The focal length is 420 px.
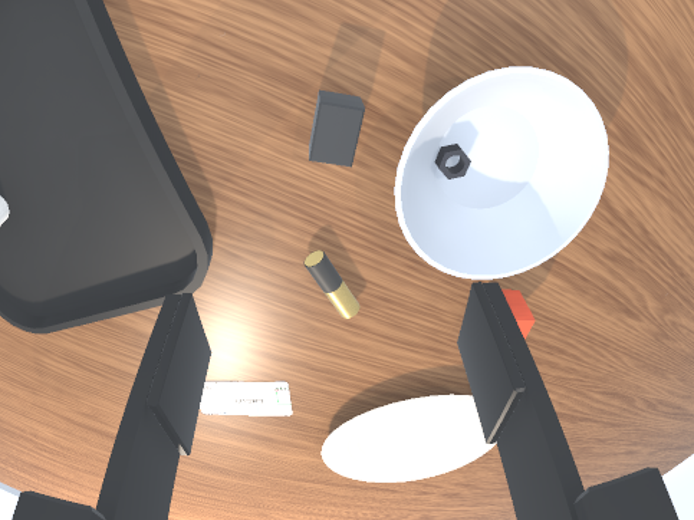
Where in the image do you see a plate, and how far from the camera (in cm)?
[407, 440], 40.6 cm

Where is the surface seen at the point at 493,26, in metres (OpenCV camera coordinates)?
(0.075, -0.116, 0.177)

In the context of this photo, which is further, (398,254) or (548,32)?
(398,254)

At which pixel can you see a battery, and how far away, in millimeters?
(332, 283), 252 millimeters

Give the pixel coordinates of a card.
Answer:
(246,398)

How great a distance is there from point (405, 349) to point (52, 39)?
31.5cm

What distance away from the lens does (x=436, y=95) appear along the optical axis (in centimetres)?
19.9

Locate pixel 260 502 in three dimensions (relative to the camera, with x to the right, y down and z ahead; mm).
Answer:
(-119, 346, 515)

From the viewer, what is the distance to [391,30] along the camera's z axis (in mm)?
177

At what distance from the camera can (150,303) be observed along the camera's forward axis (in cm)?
24.9

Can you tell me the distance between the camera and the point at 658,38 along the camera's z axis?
17.6cm

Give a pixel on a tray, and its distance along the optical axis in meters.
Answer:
(43,151), 0.191 meters

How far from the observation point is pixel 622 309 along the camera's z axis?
31.8 centimetres

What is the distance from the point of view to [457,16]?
6.83 inches

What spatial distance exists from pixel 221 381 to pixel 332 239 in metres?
0.170

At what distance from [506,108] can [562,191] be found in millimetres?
61

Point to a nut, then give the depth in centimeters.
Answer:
(456, 168), 21.6 centimeters

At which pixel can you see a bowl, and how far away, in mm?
(509, 177), 226 mm

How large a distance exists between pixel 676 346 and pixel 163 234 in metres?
0.532

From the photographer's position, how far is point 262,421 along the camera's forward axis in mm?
371

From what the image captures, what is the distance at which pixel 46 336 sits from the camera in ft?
0.946
